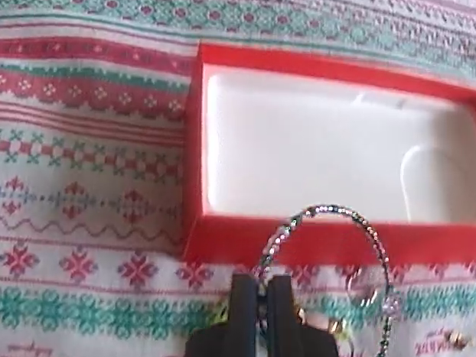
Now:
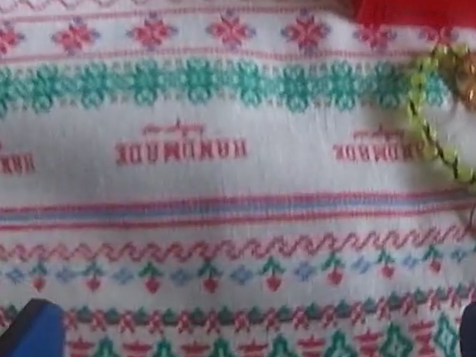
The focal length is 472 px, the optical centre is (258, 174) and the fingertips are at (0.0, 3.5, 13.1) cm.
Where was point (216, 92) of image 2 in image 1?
[61, 322]
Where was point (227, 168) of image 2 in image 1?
out of view
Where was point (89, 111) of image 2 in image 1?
out of view
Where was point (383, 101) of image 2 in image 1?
[192, 332]
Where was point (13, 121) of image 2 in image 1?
out of view
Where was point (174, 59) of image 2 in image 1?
[33, 289]
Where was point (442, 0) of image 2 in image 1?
[253, 251]
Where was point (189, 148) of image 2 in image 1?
out of view
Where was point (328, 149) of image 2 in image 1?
out of view
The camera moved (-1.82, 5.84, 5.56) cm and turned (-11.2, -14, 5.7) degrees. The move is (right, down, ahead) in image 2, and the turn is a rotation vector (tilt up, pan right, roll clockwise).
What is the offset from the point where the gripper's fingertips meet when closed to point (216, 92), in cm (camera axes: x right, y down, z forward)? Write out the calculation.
Match in image 1: (61, 322)
Lens distortion: too large to triangulate
Estimated depth ~ 15.4 cm
Right of the camera = (x - centre x) * depth / focal length = (216 - 258) * 15.4 / 472 = -1.4 cm
Down from the camera = (y - centre y) * depth / focal length = (92 - 174) * 15.4 / 472 = -2.7 cm
From the fingertips = (right, down, depth) - fingertips = (-1.4, -2.7, 15.4) - (0.0, 3.5, 13.1) = (-1.4, -6.2, 2.3) cm
Between the fingers? no
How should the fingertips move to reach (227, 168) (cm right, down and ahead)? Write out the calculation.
Match in image 1: out of view, so can't triangulate
Estimated depth ~ 14.7 cm
Right of the camera = (x - centre x) * depth / focal length = (227 - 258) * 14.7 / 472 = -1.0 cm
Down from the camera = (y - centre y) * depth / focal length = (168 - 174) * 14.7 / 472 = -0.2 cm
From the fingertips = (right, down, depth) - fingertips = (-1.0, -0.2, 14.7) - (0.0, 3.5, 13.1) = (-1.0, -3.7, 1.6) cm
Between the fingers? no
